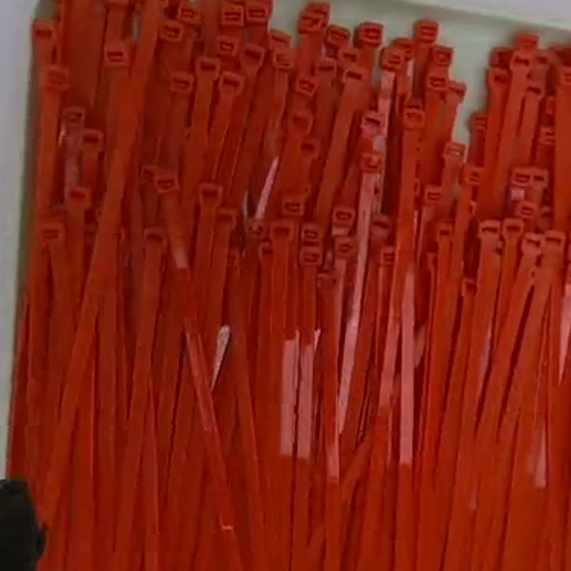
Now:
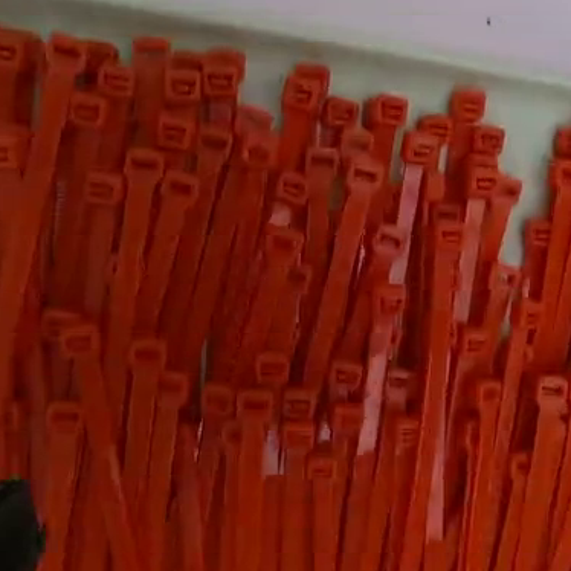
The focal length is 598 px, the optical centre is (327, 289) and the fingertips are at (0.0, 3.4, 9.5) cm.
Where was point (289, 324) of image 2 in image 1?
[304, 178]
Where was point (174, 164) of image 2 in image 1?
[227, 67]
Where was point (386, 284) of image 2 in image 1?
[370, 151]
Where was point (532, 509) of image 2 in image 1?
[478, 320]
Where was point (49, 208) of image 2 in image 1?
[146, 95]
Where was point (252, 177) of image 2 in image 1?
[278, 78]
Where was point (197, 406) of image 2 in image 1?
[242, 233]
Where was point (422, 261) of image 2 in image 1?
[395, 138]
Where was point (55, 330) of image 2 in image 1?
[149, 178]
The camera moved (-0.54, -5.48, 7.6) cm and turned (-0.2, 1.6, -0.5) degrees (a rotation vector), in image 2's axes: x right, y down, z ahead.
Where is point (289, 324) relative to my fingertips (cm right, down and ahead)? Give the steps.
Same point in image 1: (304, 178)
Lens distortion: small
With the camera's turn undone = (304, 178) rotated by (0.2, -1.6, 0.5) degrees = (288, 175)
Parallax in y = 175 - 324 = -149 px
Pixels from centre = 175 - 289 = -114 px
Depth = (focal length * move down - pixels from centre * move ahead) / parallax = (598 * (-5.48) - (-114) * 7.6) / (-149) = (-3277.04 - (-866.4)) / (-149) = -2410.64 / (-149) = 16.2 cm
Right of the camera = (x - centre x) * depth / focal length = (289 - 327) * 16.2 / 598 = -1.0 cm
Down from the camera = (y - centre y) * depth / focal length = (324 - 289) * 16.2 / 598 = 0.9 cm
Offset = (right, down, depth) - fingertips = (-1.0, 0.9, 16.2) - (0.0, 3.4, 9.5) = (-1.0, -2.5, 6.7) cm
Between the fingers? no
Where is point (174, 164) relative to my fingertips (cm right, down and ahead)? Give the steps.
Same point in image 1: (227, 67)
Lens distortion: small
With the camera's turn undone = (227, 67) rotated by (0.2, -1.6, 0.5) degrees = (212, 63)
Parallax in y = 63 - 164 = -101 px
Pixels from centre = 63 - 289 = -226 px
Depth = (focal length * move down - pixels from centre * move ahead) / parallax = (598 * (-5.48) - (-226) * 7.6) / (-101) = (-3277.04 - (-1717.6)) / (-101) = -1559.44 / (-101) = 15.4 cm
Right of the camera = (x - centre x) * depth / focal length = (174 - 327) * 15.4 / 598 = -3.9 cm
Down from the camera = (y - centre y) * depth / focal length = (164 - 289) * 15.4 / 598 = -3.2 cm
Offset = (right, down, depth) - fingertips = (-3.9, -3.2, 15.4) - (0.0, 3.4, 9.5) = (-3.9, -6.6, 5.9) cm
Between the fingers? no
